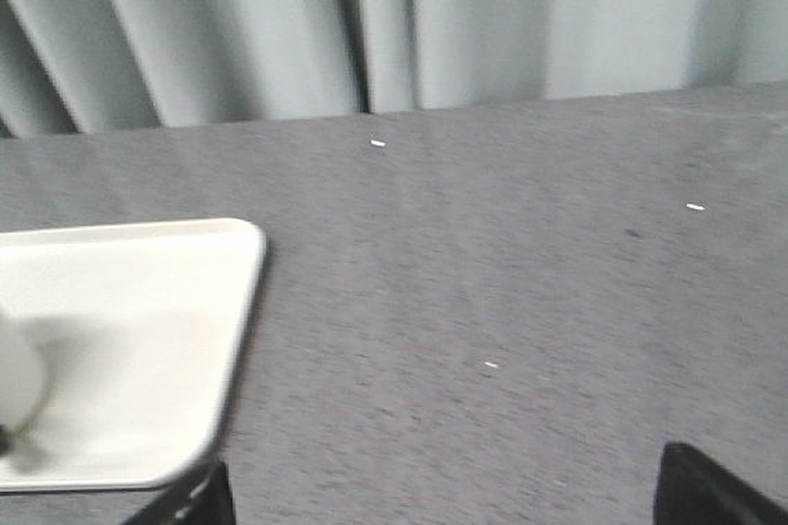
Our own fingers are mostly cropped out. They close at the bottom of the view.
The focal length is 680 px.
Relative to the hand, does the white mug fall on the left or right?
left

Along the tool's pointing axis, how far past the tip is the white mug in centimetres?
About 26.6 cm.

